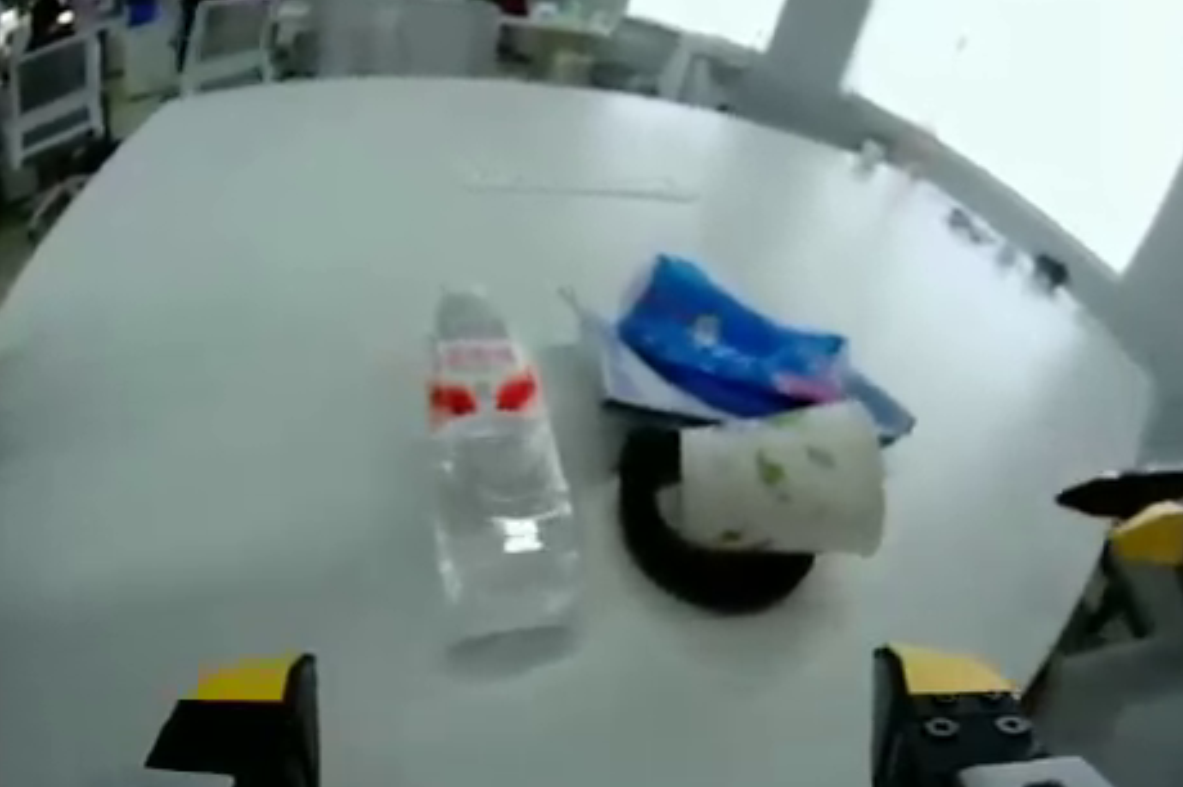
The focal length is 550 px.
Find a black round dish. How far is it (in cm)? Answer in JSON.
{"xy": [695, 561], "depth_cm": 23.5}
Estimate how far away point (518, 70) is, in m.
3.367
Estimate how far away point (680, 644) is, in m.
0.214
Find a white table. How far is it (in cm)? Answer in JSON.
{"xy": [268, 284], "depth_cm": 32.0}
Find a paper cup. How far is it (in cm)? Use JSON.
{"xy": [785, 482], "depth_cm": 20.3}
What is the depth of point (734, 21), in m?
2.748
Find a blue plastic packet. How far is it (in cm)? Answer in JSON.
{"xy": [729, 340], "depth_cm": 32.4}
